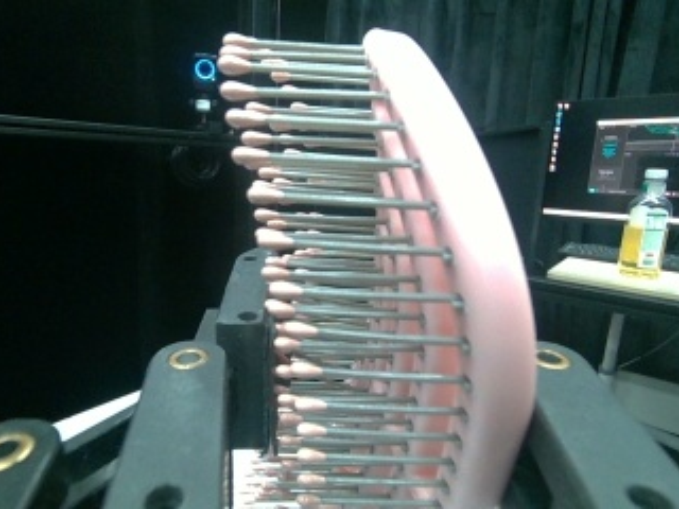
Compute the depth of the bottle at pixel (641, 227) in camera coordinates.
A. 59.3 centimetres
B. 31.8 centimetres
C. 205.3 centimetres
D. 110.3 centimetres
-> D
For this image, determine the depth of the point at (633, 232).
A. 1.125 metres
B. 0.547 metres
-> A
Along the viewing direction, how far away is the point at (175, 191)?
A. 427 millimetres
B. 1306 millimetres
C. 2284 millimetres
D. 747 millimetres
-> B
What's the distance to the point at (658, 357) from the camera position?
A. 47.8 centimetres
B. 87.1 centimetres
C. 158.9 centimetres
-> C
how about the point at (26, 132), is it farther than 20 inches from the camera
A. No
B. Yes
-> B
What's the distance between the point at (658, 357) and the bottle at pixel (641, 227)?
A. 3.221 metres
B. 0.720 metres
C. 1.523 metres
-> B
